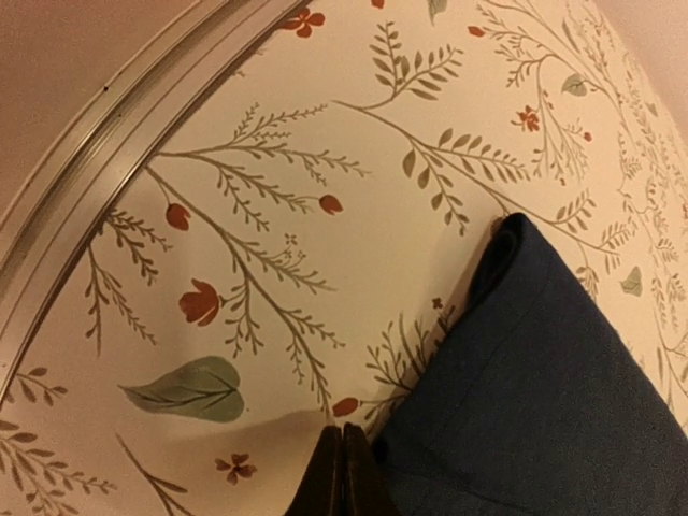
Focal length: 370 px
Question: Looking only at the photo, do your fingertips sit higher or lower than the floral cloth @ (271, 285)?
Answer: Lower.

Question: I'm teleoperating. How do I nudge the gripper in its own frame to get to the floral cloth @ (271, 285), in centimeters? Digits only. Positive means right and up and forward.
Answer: (-2.0, 3.6, 2.5)

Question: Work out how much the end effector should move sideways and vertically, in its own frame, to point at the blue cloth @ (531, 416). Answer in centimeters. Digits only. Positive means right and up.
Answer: (7.4, -2.2)

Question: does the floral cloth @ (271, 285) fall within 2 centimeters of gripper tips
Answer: No.

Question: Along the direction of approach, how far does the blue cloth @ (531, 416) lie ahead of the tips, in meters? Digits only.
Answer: 0.019

